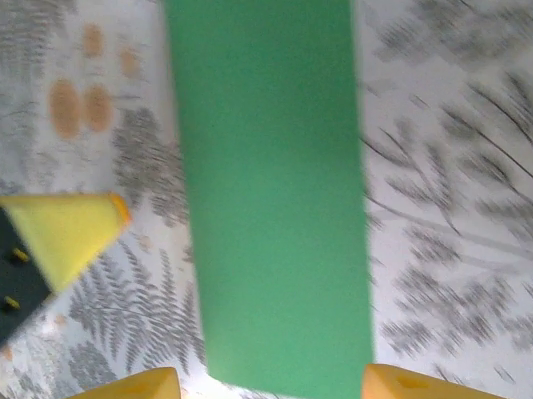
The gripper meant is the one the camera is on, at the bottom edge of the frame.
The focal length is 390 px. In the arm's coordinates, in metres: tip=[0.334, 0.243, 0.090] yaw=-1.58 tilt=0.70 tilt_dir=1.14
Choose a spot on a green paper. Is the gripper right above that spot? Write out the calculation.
Green paper: pixel (265, 73)
Spot straight below the gripper: (387, 298)
Offset right in the image: about -0.056 m
Offset up in the image: about 0.091 m
Image right, in the arm's axes = (cos(yaw), sin(yaw)) = (cos(-1.58), sin(-1.58)) = (-0.009, -1.000)
Image up, in the arm's axes = (-sin(yaw), cos(yaw)) = (1.000, -0.009)
Move = offset right * image right + offset up * image up = -0.056 * (-0.009, -1.000) + 0.091 * (1.000, -0.009) = (0.092, 0.055) m
Target = tip + move = (0.334, 0.243) + (0.092, 0.055) = (0.426, 0.298) m
Length of the move = sqrt(0.092^2 + 0.055^2) = 0.107 m
Lined up (within 0.02 m)? 0.107 >= 0.02, so no
